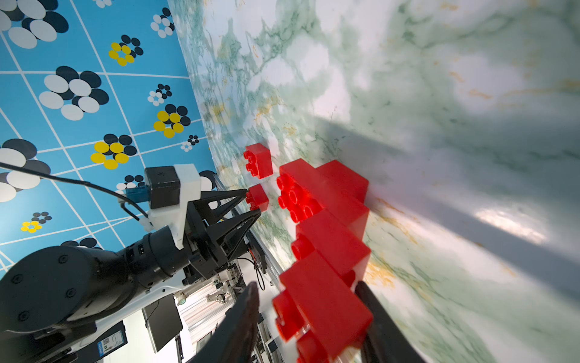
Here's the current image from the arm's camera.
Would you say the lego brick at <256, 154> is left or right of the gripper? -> Left
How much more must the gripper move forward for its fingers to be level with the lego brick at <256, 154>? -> 0.153 m
